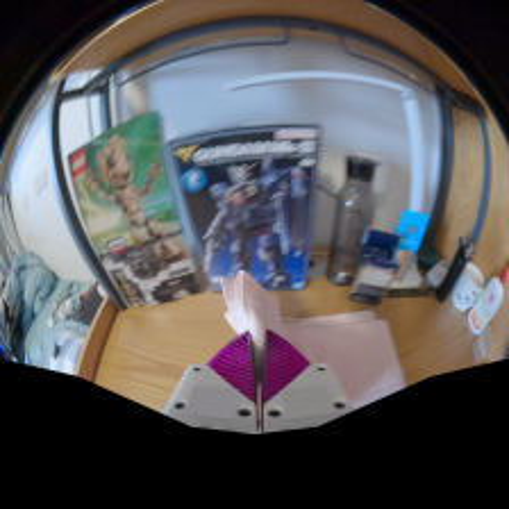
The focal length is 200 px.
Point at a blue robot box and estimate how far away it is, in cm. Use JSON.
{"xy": [248, 194], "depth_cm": 26.1}
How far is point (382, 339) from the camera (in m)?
0.265
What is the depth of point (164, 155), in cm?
25.7
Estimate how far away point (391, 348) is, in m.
0.247
